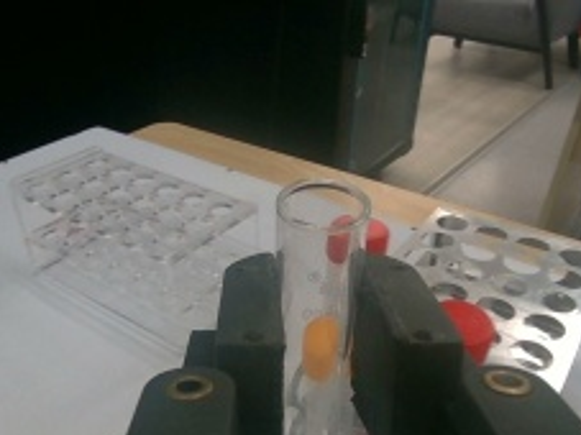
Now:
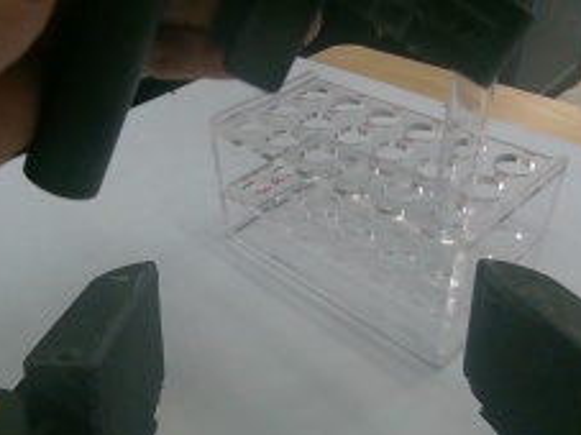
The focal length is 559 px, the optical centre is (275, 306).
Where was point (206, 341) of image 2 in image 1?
[6, 351]
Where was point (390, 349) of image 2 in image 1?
[150, 346]
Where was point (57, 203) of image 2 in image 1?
out of view
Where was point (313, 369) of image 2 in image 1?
[88, 364]
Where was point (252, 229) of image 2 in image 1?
[56, 267]
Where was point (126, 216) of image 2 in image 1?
out of view
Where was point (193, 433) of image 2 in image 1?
out of view
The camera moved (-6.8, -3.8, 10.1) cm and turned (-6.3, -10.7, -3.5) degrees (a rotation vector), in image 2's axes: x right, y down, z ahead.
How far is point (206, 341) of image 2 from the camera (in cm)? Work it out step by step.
Match in image 1: (6, 351)
Lens distortion: small
Corrected for the turn = (6, 351) rotated by (6.3, 10.7, 3.5) degrees = (125, 276)
Shift in x = 125 − 206 = -81 px
Pixels from centre = 125 − 275 = -150 px
Depth = (focal length × move right − pixels from centre × move ahead) / shift = (559 × (-6.8) − (-150) × 10.1) / (-81) = (-3801.2 − (-1515)) / (-81) = -2286.2 / (-81) = 28.2 cm
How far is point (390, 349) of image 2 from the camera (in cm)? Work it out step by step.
Match in image 1: (150, 346)
Lens distortion: small
Corrected for the turn = (150, 346) rotated by (6.3, 10.7, 3.5) degrees = (256, 280)
Shift in x = 256 − 390 = -134 px
Pixels from centre = 256 − 275 = -19 px
Depth = (focal length × move right − pixels from centre × move ahead) / shift = (559 × (-6.8) − (-19) × 10.1) / (-134) = (-3801.2 − (-191.9)) / (-134) = -3609.3 / (-134) = 26.9 cm
